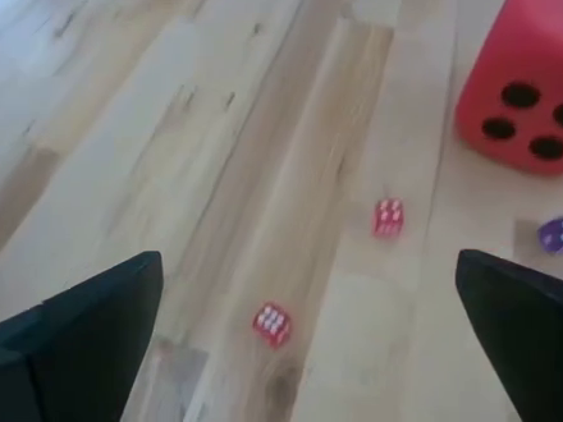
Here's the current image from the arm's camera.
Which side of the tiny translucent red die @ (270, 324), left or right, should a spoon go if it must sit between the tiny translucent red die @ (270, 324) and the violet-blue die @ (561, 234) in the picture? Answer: Right
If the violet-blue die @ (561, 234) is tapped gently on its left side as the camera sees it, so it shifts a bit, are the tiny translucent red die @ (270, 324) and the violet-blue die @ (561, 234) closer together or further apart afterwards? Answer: Further apart
